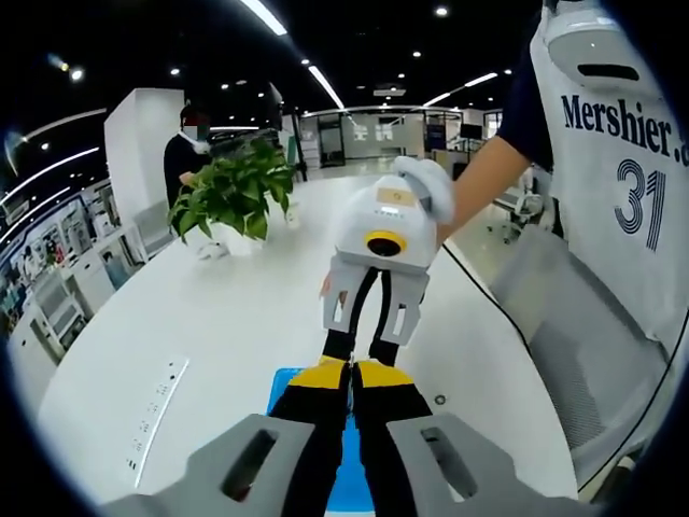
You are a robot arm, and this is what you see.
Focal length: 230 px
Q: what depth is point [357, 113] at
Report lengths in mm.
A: 5178 mm
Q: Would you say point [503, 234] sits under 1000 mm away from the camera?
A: no
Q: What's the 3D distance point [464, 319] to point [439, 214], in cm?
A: 27.3 cm
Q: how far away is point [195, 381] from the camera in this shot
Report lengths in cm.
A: 26.7 cm
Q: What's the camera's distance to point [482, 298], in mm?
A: 386 mm
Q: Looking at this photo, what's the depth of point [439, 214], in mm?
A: 156 mm
